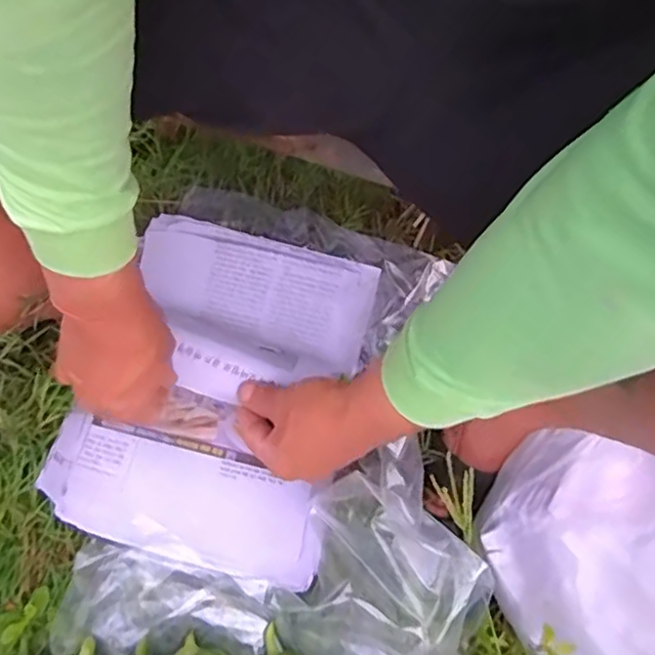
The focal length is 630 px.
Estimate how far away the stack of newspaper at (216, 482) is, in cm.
55.2
